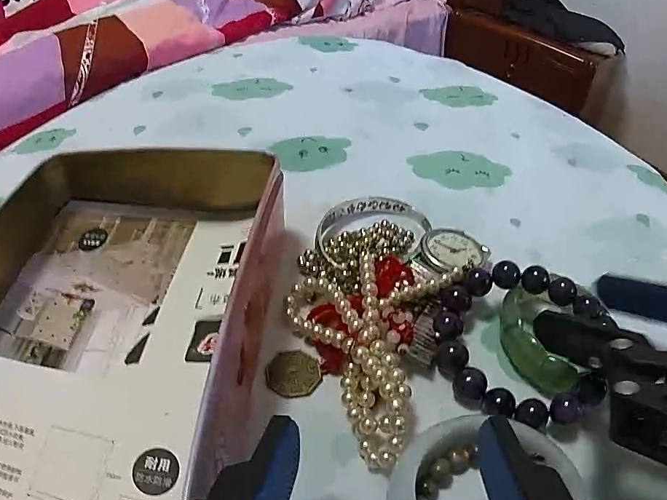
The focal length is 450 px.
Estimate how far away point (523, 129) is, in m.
0.342
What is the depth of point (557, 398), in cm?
17.3
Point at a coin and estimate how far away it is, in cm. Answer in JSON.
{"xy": [294, 372], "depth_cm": 18.1}
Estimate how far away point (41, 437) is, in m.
0.136
